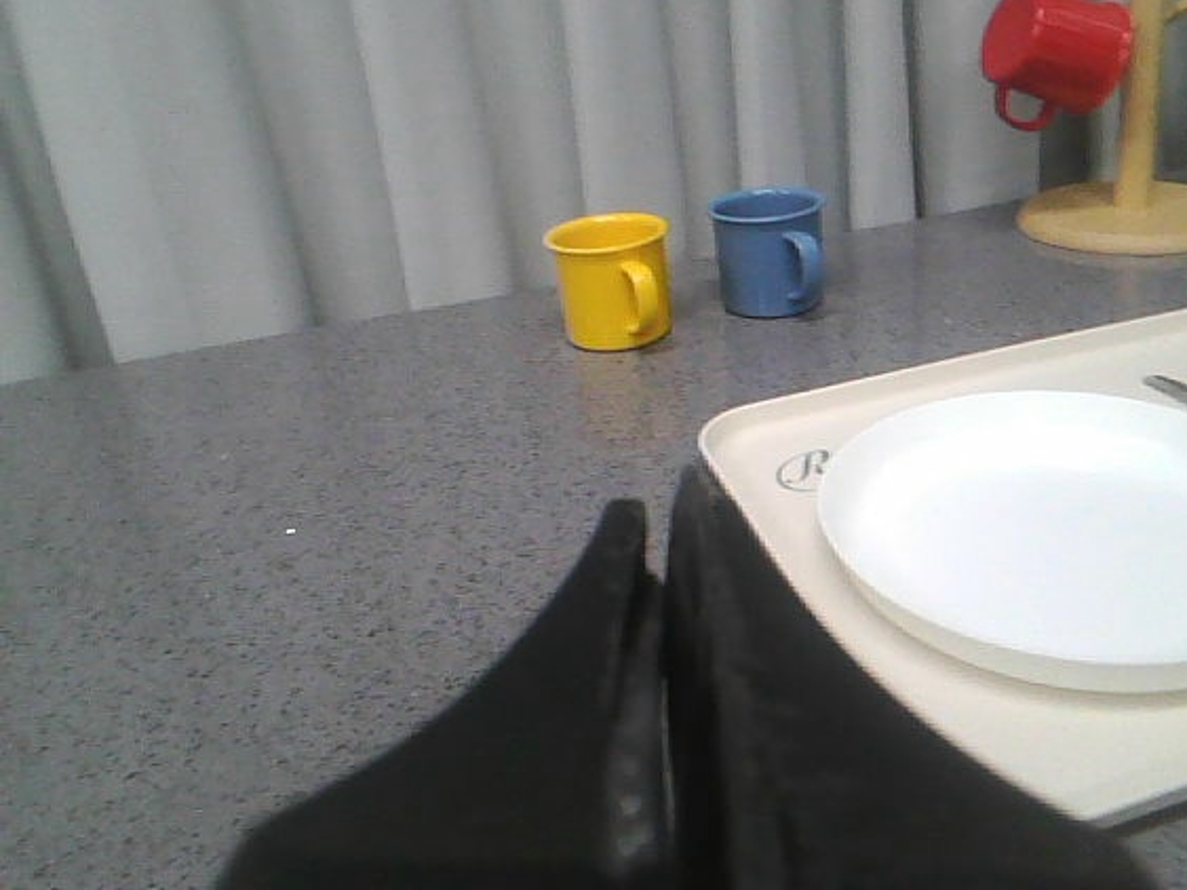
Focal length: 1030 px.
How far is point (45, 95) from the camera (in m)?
0.64
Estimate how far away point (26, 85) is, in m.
0.65
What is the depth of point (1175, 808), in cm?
28.5
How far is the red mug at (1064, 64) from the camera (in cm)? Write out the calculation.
Actual size ≈ 9.2 cm
Opposite edges: (983, 44), (1118, 78)
Apparent size = √((1118 - 983)² + (78 - 44)²) = 139 px
Distance from the camera = focal length × actual size / apparent size = 1030 × 9.2 / 139 = 68.2 cm
